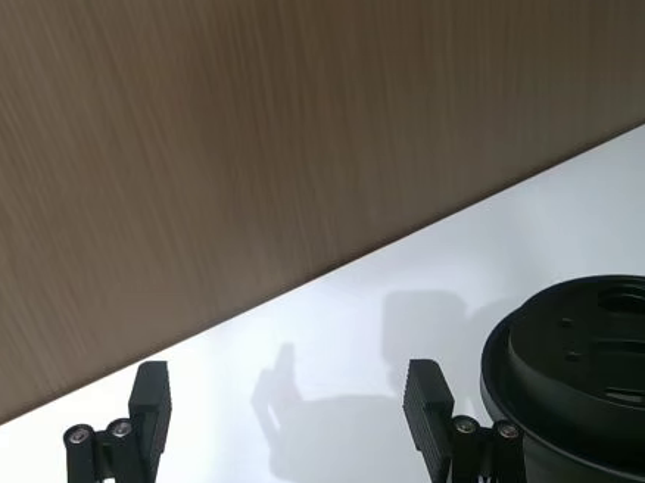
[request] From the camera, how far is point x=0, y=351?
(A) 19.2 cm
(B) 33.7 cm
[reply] (B)
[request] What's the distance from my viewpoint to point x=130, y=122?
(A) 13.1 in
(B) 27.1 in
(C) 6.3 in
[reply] (A)
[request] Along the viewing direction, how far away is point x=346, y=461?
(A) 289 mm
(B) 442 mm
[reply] (A)
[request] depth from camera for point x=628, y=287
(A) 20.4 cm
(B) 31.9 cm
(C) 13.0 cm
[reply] (A)
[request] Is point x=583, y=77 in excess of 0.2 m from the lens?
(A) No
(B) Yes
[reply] (B)
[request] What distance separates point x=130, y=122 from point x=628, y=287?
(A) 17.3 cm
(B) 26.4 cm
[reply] (B)
